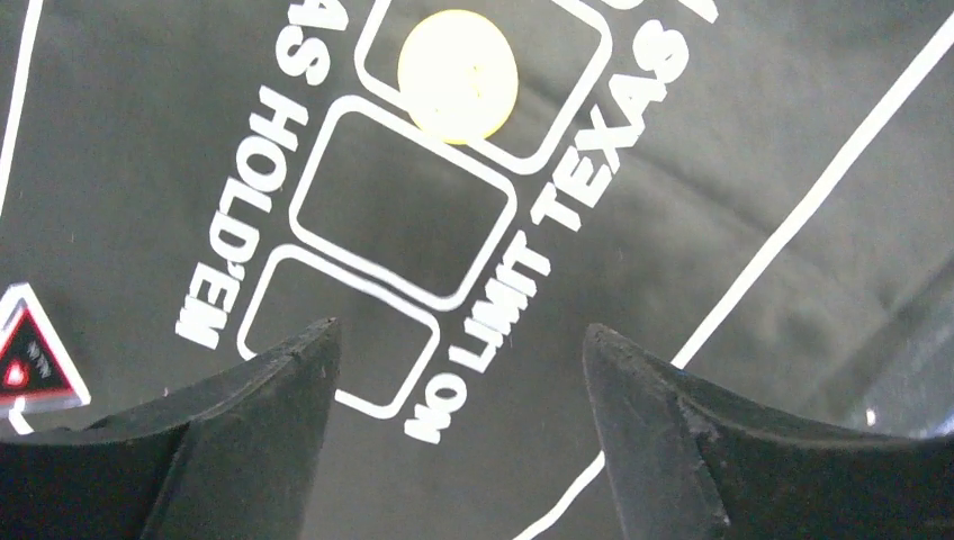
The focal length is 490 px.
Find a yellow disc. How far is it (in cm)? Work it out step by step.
Location: (455, 62)
Endpoints: (401, 95), (513, 57)
Apparent size = √((513 − 401)² + (95 − 57)²) = 118 px
True size ≈ 5.1 cm
Distance = focal length × true size / apparent size = 490 × 5.1 / 118 = 21.2 cm
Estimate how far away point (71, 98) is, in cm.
21.2
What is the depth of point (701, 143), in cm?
22.4
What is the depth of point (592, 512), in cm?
30.9
